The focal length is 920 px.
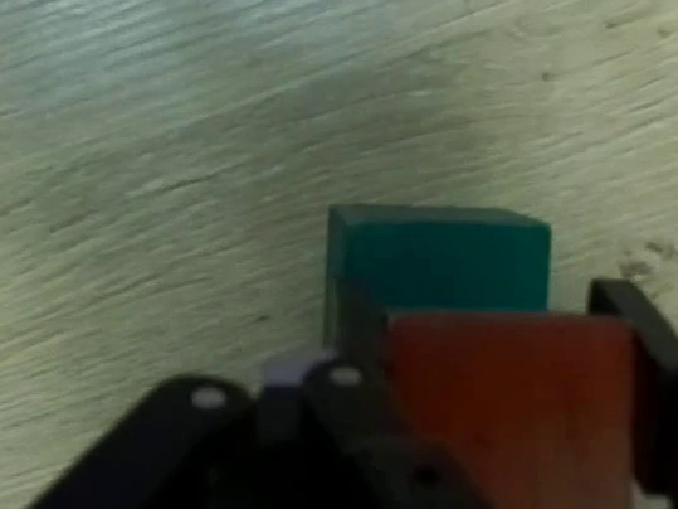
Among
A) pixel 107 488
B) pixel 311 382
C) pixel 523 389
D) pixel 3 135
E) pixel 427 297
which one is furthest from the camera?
pixel 3 135

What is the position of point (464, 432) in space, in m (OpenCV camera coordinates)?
(0.020, 0.028, 0.147)

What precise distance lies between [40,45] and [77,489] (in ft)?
0.60

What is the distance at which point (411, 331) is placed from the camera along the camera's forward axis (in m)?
0.15

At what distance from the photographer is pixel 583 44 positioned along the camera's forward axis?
0.27 m

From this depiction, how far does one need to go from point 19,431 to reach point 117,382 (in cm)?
3.2

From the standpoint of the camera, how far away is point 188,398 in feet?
0.38

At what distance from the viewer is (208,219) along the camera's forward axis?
26.5 cm

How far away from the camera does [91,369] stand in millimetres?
268

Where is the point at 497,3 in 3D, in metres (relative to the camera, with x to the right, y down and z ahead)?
(0.045, -0.072, 0.265)

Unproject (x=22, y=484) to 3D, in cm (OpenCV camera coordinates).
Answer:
(-9.4, 6.8, 27.0)

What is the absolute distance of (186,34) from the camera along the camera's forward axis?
0.845 ft

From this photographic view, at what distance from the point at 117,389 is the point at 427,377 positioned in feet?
0.48

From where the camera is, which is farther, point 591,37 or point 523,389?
point 591,37

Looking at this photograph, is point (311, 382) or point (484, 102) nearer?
point (311, 382)

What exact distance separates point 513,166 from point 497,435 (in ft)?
0.45

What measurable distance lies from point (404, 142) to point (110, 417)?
11.8 cm

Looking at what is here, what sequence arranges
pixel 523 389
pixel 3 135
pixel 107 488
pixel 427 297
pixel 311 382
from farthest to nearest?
pixel 3 135 > pixel 427 297 > pixel 523 389 > pixel 311 382 > pixel 107 488

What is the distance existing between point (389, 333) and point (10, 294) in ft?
0.50

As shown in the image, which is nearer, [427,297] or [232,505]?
[232,505]

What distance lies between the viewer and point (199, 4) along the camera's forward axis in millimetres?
257

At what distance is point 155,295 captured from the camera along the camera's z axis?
0.27 meters

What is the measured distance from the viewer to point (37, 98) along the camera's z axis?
25.6 cm
